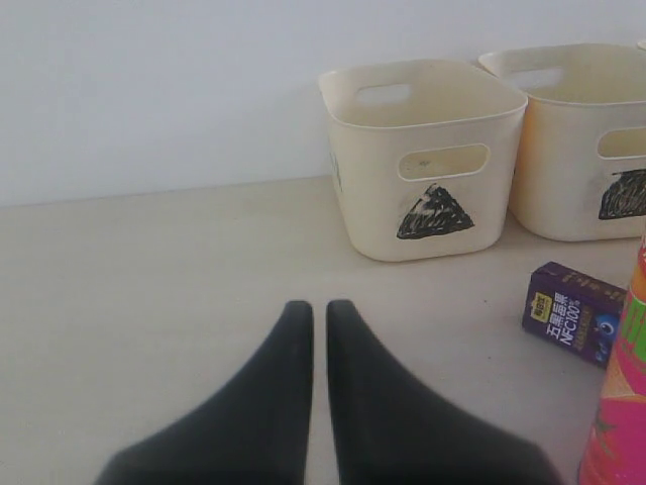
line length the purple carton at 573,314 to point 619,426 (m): 0.135
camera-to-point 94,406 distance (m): 0.358
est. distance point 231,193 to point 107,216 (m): 0.155
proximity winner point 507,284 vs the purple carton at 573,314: purple carton at 573,314
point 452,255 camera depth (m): 0.500
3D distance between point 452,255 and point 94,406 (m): 0.341
